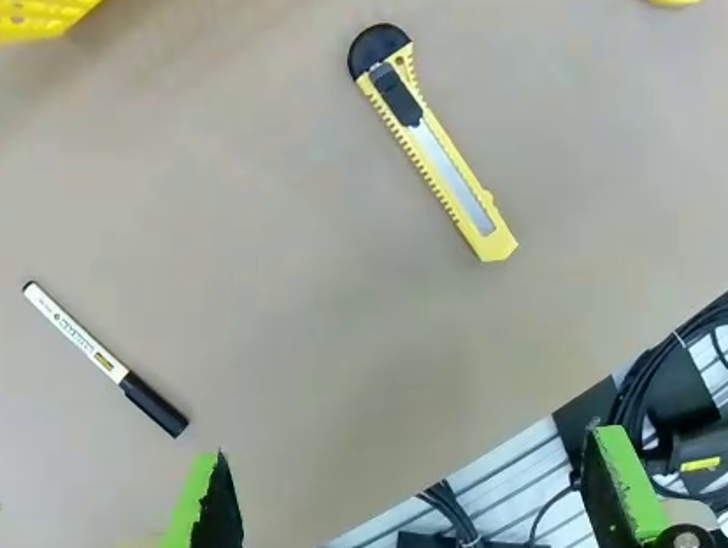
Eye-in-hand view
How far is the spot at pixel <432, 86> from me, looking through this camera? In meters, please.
0.336 meters

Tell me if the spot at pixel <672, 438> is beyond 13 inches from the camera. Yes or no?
yes

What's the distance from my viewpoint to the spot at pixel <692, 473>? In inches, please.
20.3 inches

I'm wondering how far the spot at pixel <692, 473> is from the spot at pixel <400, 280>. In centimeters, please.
36.9 centimeters

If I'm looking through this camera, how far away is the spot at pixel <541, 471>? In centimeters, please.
53.9 centimeters

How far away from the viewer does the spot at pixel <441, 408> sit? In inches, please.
14.8 inches

